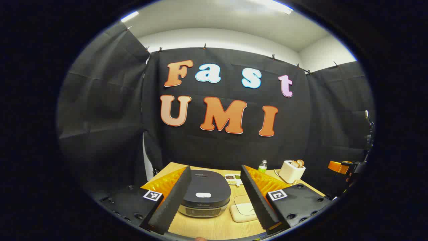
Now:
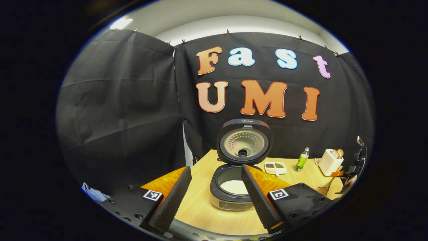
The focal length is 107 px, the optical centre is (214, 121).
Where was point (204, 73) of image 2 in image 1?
[171, 85]
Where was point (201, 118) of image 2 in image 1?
[161, 131]
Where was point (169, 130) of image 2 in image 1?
[129, 140]
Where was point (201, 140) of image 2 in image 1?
[160, 152]
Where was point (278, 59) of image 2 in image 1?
[243, 78]
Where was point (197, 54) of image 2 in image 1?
[168, 65]
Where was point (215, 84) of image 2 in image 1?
[179, 98]
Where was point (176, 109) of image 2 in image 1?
[137, 118]
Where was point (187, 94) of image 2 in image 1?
[150, 105]
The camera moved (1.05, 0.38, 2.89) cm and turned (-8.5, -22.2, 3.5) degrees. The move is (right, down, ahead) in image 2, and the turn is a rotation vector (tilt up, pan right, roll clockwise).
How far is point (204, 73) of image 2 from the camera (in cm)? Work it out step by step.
Match in image 1: (171, 85)
Lens distortion: too large to triangulate
Depth by eye ≈ 91.9 cm
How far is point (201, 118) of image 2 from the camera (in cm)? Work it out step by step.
Match in image 1: (161, 131)
Lens distortion: too large to triangulate
Depth by eye ≈ 109.0 cm
